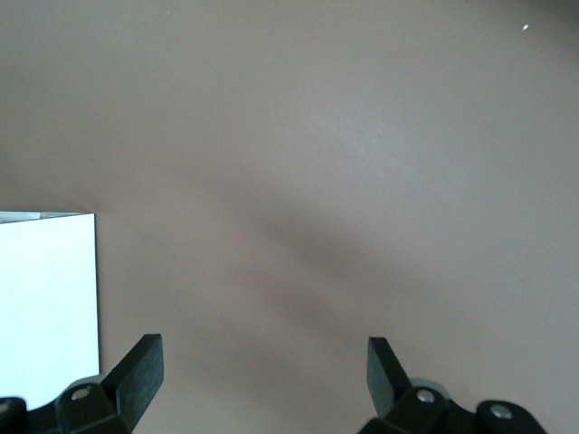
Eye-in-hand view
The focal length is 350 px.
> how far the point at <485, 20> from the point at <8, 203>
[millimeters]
Around 781 millimeters, point to point.
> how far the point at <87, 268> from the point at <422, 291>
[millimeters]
Around 514 millimeters, point to point.
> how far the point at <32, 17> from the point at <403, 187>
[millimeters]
Around 628 millimeters, point to point.
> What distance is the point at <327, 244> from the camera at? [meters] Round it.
Roughly 0.51 meters.
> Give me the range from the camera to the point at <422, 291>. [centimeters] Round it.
It's 49 centimeters away.
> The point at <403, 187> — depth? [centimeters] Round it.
It's about 48 centimeters away.
